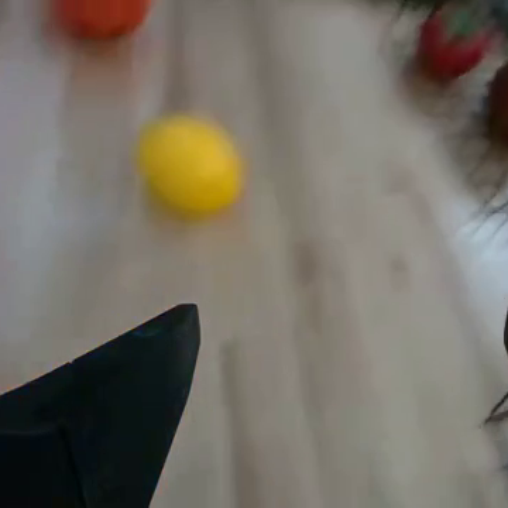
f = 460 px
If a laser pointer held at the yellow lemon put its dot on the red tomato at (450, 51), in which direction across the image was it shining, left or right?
Right.
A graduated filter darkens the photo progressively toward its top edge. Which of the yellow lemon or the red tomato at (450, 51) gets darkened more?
The red tomato.
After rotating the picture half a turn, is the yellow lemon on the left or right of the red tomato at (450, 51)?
Right.
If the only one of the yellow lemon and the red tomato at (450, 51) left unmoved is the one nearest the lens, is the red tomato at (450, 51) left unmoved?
No.
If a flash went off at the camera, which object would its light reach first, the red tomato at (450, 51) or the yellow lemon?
The yellow lemon.
